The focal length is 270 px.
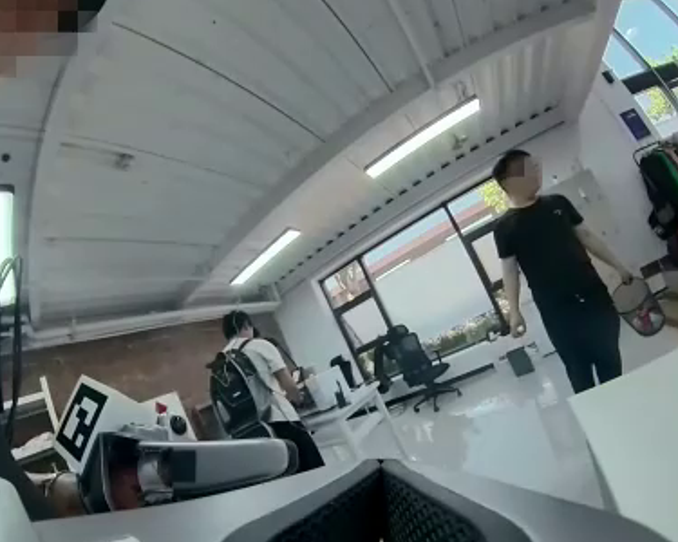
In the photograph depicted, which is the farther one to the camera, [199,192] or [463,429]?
[199,192]

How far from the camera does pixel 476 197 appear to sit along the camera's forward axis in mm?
3729

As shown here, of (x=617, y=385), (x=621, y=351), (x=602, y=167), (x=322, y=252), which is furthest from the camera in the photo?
(x=322, y=252)

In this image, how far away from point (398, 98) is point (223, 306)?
133.75 inches

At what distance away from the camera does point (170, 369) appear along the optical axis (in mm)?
3284

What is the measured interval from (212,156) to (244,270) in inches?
58.67

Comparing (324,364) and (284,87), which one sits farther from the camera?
(324,364)

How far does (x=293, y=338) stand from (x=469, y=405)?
3392mm

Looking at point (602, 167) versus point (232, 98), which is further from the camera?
point (602, 167)

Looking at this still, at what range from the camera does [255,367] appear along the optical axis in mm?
1376

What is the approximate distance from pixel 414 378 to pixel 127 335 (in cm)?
373.6

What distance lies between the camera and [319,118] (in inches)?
86.30

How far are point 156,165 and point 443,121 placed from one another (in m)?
2.25

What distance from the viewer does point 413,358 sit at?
11.245 feet

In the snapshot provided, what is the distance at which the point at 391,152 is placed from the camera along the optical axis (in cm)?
234.3

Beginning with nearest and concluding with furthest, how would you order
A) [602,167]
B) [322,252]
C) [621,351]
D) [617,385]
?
[617,385] < [621,351] < [602,167] < [322,252]

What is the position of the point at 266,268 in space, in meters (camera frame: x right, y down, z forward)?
(-1.142, -0.057, 4.373)

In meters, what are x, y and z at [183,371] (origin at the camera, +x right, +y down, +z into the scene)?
(-2.168, 1.279, 3.406)

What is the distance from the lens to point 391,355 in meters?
3.59

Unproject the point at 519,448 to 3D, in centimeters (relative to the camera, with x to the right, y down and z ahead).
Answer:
(115.7, 112.5, 128.3)

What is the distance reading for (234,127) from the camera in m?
1.95

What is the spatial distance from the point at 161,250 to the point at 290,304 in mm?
2651

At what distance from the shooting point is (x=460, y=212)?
3.85 m
